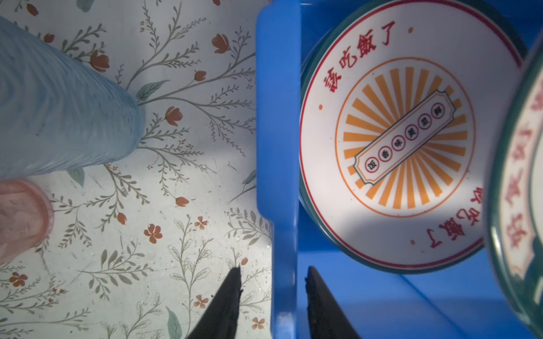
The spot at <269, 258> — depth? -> Roughly 19.2 cm.
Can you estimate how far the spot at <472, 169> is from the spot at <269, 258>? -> 19.3 cm
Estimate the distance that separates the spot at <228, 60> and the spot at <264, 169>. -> Looks like 13.6 cm.
